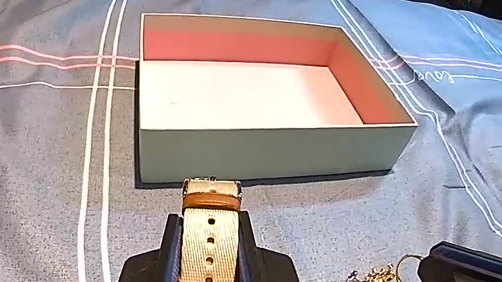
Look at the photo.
1. Is the box at pixel 243,99 narrow enough to grasp if the fingers open to 30 cm? Yes or no?
Yes.
2. The tan-strapped watch doesn't move, so does the box at pixel 243,99 have to travel farther from the camera or closer to the camera to get to it?
Closer.
